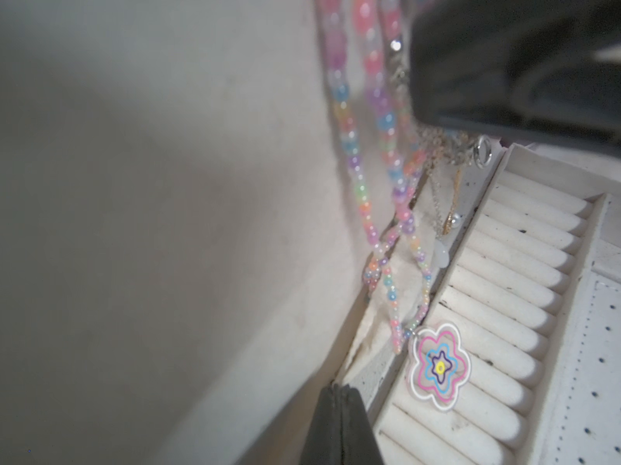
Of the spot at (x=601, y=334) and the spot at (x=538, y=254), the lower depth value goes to the spot at (x=601, y=334).
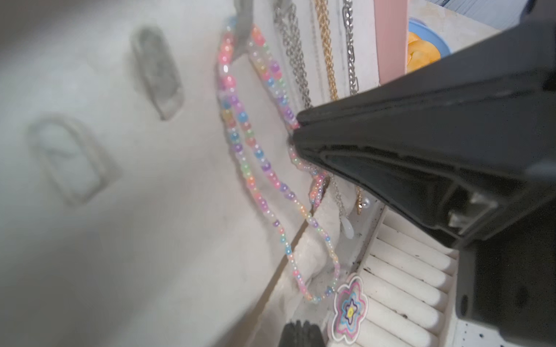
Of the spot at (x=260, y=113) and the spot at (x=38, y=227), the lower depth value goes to the spot at (x=38, y=227).
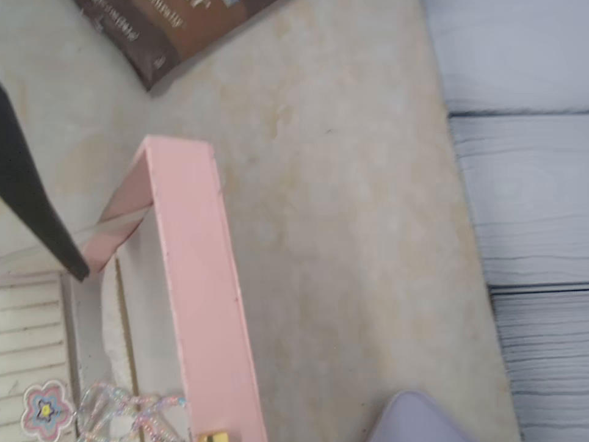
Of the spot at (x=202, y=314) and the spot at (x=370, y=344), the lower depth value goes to the spot at (x=202, y=314).
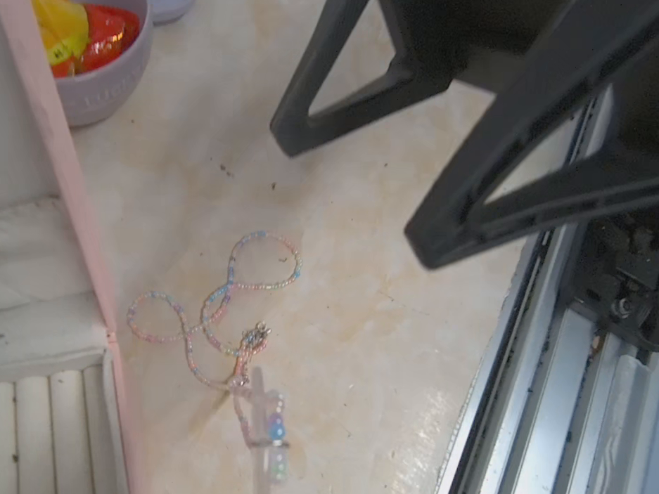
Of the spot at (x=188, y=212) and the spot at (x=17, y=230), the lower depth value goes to the spot at (x=17, y=230).
